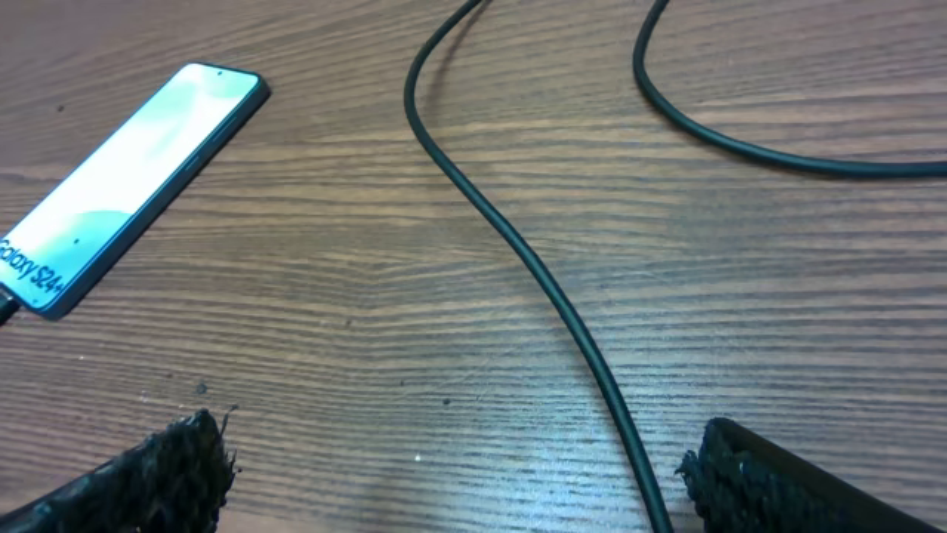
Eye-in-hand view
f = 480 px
**Question:** How close are the fingertips to the phone, distance-wise?
**Answer:** approximately 240 millimeters

